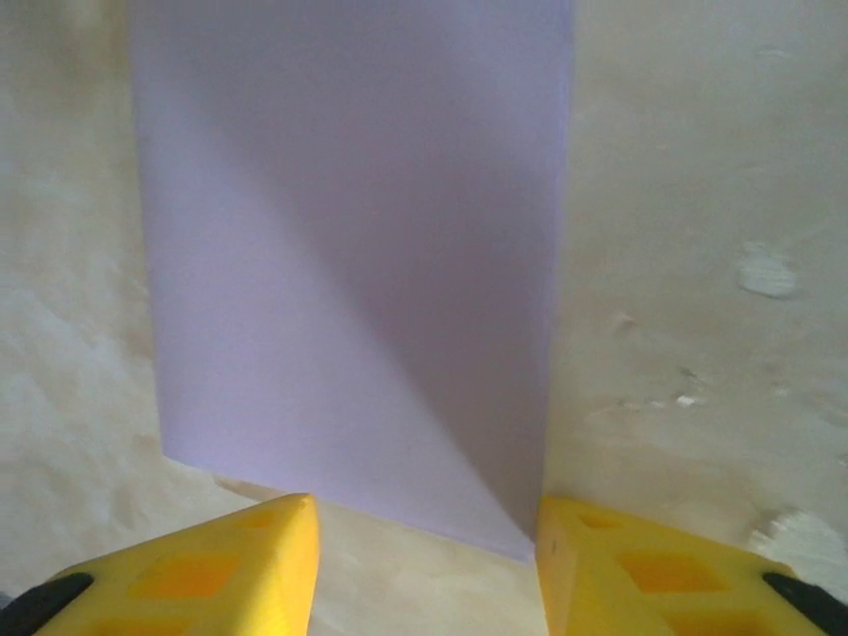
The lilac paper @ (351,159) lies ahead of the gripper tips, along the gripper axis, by 0.03 meters.
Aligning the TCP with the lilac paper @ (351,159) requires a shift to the left.
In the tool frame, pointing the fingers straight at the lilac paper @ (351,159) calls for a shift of 0.01 meters to the left and 0.06 meters up.
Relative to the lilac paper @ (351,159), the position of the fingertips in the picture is lower.
